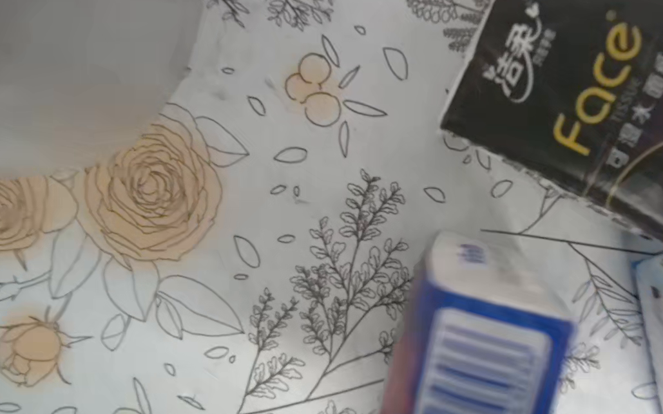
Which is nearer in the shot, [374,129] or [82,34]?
[82,34]

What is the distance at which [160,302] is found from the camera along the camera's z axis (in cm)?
13.5

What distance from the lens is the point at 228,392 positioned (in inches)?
5.27

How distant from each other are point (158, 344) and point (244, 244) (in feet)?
0.120

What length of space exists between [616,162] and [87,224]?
0.136 meters

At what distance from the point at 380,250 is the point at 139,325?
0.231 feet

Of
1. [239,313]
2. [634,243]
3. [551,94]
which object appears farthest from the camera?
[239,313]

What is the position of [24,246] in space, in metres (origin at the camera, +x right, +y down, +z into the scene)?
(-0.080, 0.010, 0.141)

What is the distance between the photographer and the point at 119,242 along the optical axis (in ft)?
0.444

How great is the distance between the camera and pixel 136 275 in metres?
0.135

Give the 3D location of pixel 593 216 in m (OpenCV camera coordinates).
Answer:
(0.071, 0.003, 0.106)

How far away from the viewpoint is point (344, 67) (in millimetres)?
116

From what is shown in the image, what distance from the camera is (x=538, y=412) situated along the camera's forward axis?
0.067 meters

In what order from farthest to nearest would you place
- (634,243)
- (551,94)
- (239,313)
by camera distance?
(239,313), (634,243), (551,94)

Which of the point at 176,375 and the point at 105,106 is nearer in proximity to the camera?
the point at 105,106

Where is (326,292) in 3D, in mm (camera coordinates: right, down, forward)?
(0, 22, 124)

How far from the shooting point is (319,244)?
0.404 feet

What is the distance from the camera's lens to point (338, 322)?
124 mm

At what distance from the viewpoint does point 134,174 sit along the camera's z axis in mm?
132

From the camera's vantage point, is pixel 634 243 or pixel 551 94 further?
pixel 634 243

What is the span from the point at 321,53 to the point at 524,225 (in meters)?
0.069

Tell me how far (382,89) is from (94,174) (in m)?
0.080

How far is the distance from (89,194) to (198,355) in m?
0.050
